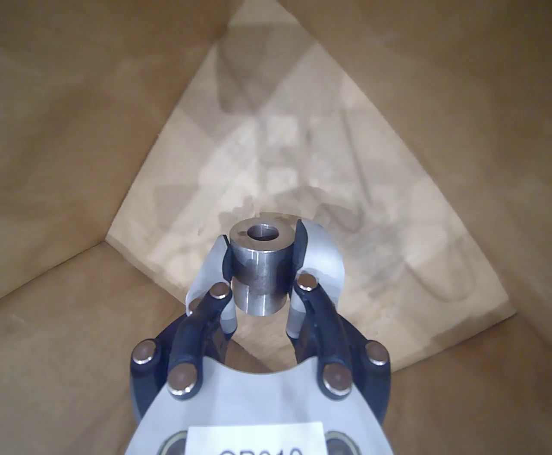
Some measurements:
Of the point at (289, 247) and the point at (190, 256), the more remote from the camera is the point at (190, 256).
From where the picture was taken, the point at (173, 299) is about 7.7 inches away.
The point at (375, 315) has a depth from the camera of 6.7 inches.
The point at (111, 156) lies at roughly 4.7 inches from the camera.
